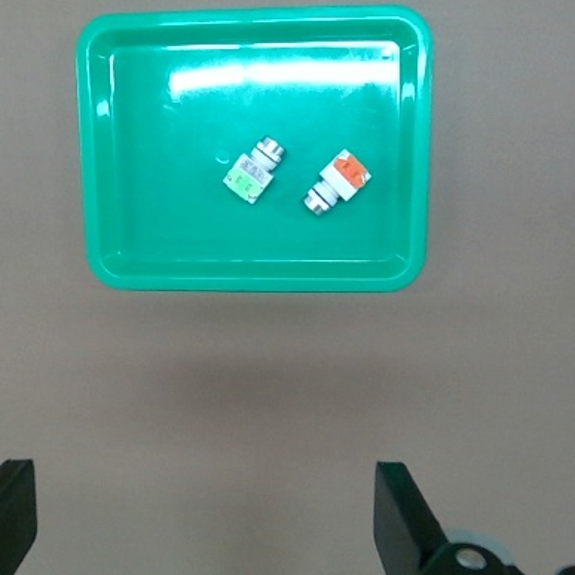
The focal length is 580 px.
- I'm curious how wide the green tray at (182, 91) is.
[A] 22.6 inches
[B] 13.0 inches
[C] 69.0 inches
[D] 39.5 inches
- [B]
